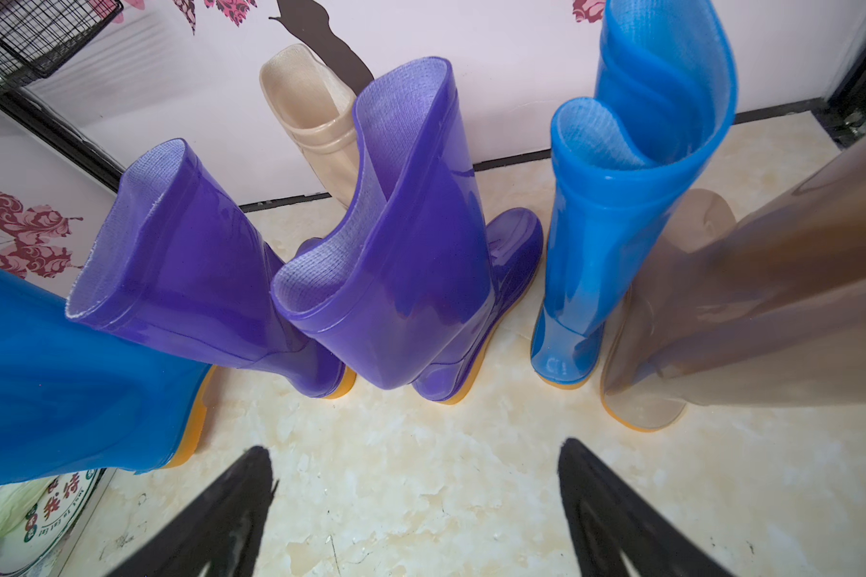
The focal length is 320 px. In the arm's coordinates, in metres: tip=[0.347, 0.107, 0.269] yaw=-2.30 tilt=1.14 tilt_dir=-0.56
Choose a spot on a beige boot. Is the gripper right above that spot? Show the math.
Beige boot: pixel (309, 99)
Where the gripper would land: (513, 515)
Error right in the picture ≈ -0.100 m
Error up in the picture ≈ 0.267 m
Picture right, in the arm's axes = (cos(yaw), sin(yaw)) = (cos(-2.30), sin(-2.30)) = (-0.666, -0.746)
Picture up, in the arm's axes = (-sin(yaw), cos(yaw)) = (0.746, -0.666)
Move = error right · picture right + error up · picture up = -0.100 · (-0.666, -0.746) + 0.267 · (0.746, -0.666) = (0.266, -0.103) m
Goal = tip + move = (0.347, 0.107) + (0.266, -0.103) = (0.613, 0.004) m
Length of the move = √(0.266² + (-0.103)²) = 0.285 m
Lined up (within 0.02 m)? 0.285 ≥ 0.02, so no
